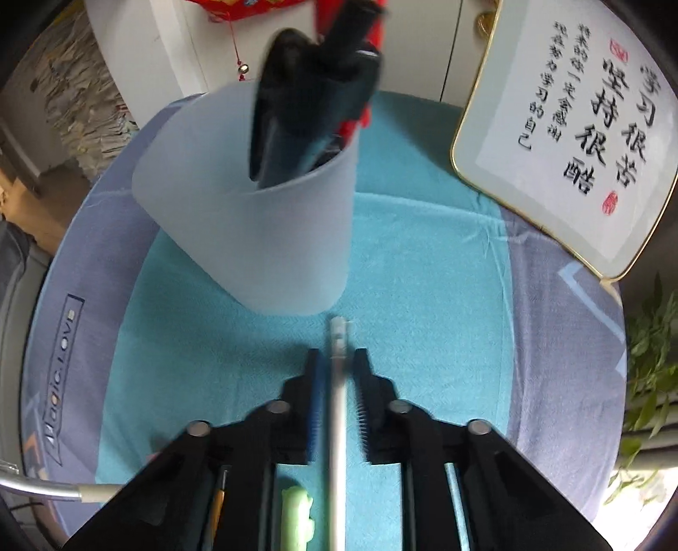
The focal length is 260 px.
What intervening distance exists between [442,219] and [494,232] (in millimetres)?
40

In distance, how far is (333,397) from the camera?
11.9 centimetres

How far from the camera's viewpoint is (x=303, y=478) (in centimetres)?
10.4

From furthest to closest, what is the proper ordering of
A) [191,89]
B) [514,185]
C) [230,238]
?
[191,89], [514,185], [230,238]

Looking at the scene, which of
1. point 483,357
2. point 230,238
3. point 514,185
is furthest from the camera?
point 514,185

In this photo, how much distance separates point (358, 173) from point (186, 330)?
153 millimetres

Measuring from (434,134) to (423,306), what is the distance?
0.167 metres

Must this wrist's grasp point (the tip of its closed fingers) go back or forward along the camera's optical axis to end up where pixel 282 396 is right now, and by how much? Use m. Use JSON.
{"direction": "back", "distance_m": 0.041}

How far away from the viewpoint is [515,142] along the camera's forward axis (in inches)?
5.09

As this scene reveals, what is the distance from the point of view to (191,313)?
0.451ft

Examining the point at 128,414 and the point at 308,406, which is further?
the point at 128,414

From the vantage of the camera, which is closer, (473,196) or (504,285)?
(504,285)

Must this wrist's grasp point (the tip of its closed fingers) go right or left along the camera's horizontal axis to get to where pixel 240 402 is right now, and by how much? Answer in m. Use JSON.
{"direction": "left", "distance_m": 0.051}

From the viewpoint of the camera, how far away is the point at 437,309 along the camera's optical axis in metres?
0.136

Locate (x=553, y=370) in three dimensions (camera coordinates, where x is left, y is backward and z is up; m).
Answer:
(-0.138, -0.118, -0.051)

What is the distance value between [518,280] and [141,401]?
0.822ft

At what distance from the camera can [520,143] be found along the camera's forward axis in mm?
128

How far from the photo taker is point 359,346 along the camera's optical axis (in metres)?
0.130

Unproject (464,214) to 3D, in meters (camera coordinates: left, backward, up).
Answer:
(-0.087, -0.159, 0.051)

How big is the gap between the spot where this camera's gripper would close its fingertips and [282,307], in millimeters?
40

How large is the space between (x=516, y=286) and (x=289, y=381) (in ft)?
0.476

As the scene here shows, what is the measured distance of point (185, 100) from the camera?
252 millimetres

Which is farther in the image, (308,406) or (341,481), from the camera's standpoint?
(341,481)

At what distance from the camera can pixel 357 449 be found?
110 millimetres

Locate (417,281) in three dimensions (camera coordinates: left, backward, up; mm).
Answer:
(-45, -142, 5)

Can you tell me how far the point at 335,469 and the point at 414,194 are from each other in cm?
17.2

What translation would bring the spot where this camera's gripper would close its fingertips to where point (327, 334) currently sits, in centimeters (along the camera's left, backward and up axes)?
(0.6, -0.4, 1.4)
